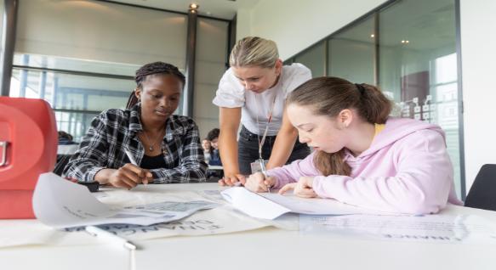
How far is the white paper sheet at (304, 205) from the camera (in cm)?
72.2
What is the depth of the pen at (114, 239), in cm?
42.2
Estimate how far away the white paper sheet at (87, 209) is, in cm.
52.2
